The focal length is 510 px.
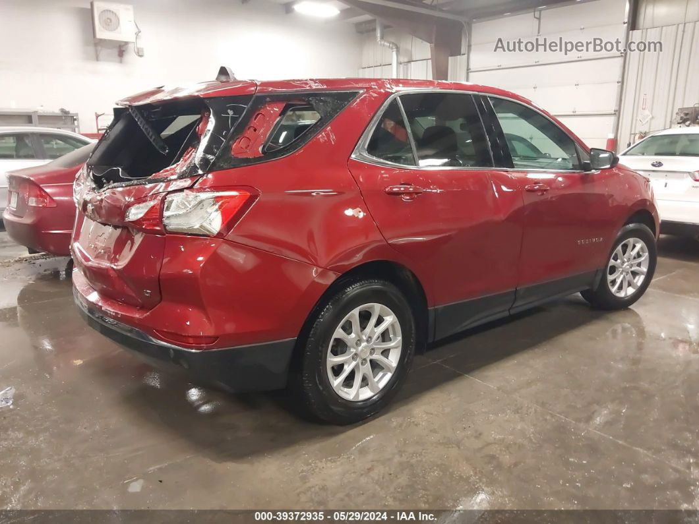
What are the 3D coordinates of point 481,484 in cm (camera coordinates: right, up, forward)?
(53, -90, 204)

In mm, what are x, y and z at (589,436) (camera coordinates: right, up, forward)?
(1128, -817, 2381)

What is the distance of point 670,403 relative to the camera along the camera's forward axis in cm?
268

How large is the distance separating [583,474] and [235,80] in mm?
2267

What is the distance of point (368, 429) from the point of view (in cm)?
242

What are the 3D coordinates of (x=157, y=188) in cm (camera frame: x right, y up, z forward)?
(-74, 28, 196)

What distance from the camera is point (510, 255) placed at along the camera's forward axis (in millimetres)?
2943

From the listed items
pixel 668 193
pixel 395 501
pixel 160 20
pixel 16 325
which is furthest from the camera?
pixel 160 20

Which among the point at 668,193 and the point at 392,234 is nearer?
the point at 392,234

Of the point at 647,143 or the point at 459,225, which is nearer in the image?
the point at 459,225

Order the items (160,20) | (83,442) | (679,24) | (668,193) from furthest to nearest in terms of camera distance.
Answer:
(160,20), (679,24), (668,193), (83,442)

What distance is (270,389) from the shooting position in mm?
2176

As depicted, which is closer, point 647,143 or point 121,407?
point 121,407

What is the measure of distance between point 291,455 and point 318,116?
150 cm

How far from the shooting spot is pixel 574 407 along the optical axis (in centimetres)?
263

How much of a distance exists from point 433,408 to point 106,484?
1521 millimetres

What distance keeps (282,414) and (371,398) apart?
0.46 m

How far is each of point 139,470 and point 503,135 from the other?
8.28ft

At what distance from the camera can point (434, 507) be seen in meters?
1.92

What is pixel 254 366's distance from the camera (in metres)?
2.06

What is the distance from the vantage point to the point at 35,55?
31.5 feet

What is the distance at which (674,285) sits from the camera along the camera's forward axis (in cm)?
486

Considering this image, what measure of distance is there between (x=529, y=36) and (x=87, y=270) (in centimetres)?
1125
